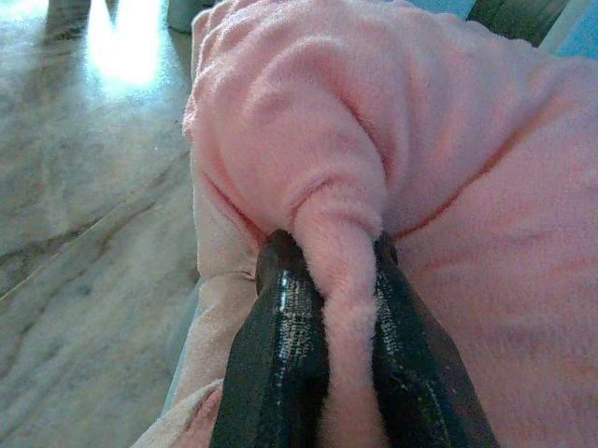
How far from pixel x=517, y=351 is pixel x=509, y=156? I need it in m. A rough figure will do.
around 0.05m
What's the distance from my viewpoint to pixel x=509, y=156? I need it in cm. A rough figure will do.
around 10cm
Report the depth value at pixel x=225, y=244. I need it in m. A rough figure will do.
around 0.12m
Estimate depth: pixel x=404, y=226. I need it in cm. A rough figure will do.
around 10cm
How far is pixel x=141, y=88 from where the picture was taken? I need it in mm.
around 666mm
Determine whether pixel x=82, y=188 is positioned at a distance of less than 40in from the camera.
yes
